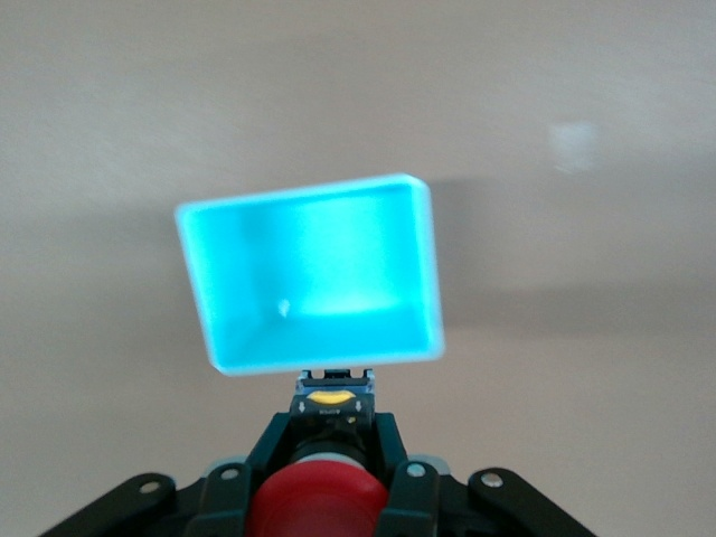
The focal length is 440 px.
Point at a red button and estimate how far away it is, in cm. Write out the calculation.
Location: (313, 503)
Edges: (253, 497), (387, 497)
Size in the image = 387 - 253 = 134 px
Physical size ≈ 3.4 cm
Depth = focal length × physical size / size in the image = 440 × 3.4 / 134 = 11.2 cm
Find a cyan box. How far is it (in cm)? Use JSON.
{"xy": [308, 273], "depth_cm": 32.4}
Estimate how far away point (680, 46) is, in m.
0.269
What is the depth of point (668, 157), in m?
0.286
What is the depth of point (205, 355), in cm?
35.3
